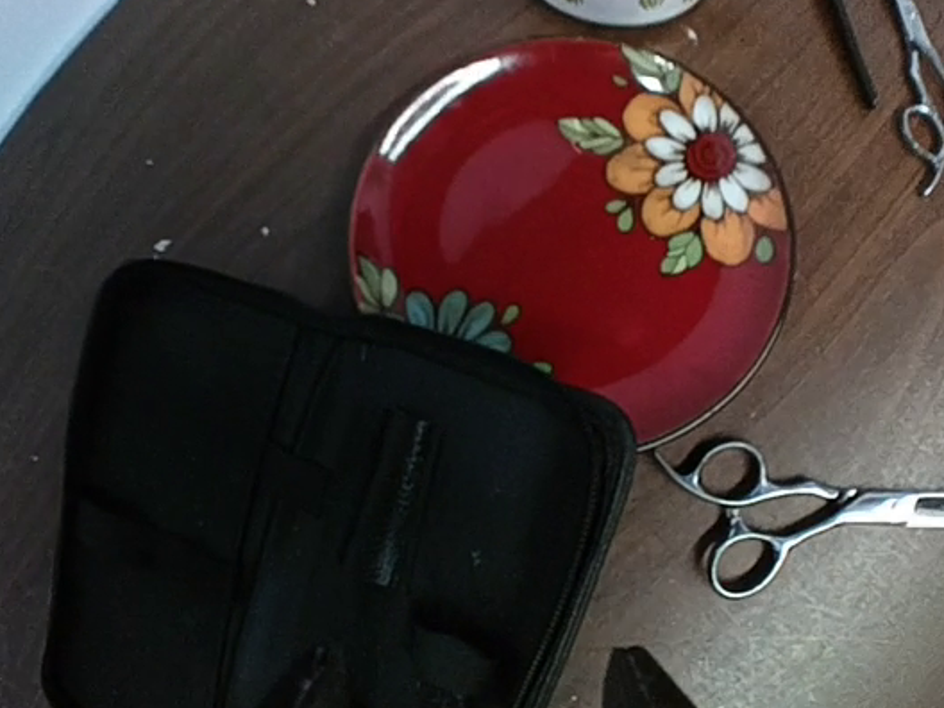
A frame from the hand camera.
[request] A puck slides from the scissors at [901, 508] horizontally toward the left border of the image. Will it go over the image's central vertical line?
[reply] yes
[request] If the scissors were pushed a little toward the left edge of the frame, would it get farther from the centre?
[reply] no
